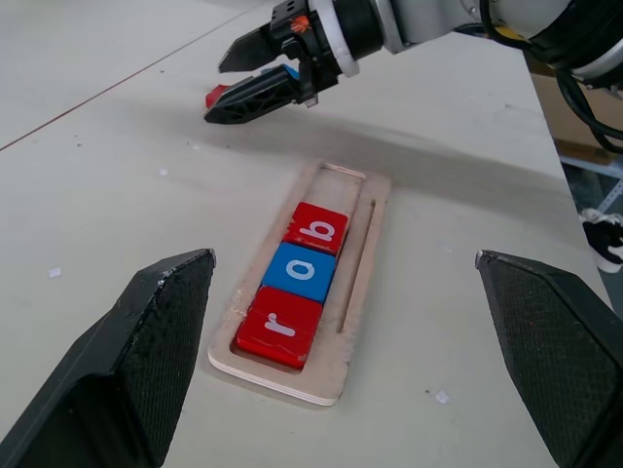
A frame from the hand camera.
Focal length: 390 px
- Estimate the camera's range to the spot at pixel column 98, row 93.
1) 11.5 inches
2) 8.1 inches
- 1)
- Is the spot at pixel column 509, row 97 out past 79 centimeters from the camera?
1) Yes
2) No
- 2)
